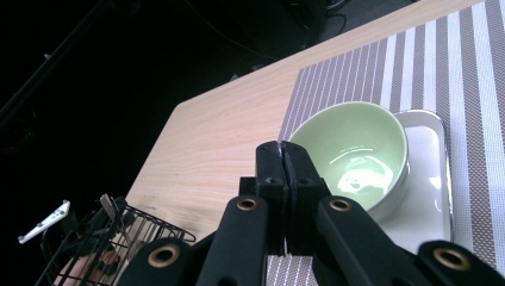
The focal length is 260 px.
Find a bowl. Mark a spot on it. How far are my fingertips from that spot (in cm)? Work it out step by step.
Where the fingertips would meet: pixel (272, 162), depth: about 11.2 cm
Bowl: pixel (351, 137), depth: about 27.1 cm
Ahead = object depth - fingertip depth = 27.1 - 11.2 = 15.9 cm
Right of the fingertips: about 9.7 cm
Down from the fingertips: about -1.5 cm
Straight-line distance = sqrt(ahead^2 + right^2 + down^2) = sqrt(15.9^2 + 9.7^2 + (-1.5)^2) = 18.7 cm
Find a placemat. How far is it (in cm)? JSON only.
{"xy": [431, 68], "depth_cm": 29.0}
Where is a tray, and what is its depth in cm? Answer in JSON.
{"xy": [418, 223], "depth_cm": 21.7}
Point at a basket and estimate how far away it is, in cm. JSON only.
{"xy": [103, 241], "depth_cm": 42.6}
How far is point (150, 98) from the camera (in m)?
1.36
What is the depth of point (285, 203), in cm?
8.0
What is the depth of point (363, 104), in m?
0.24
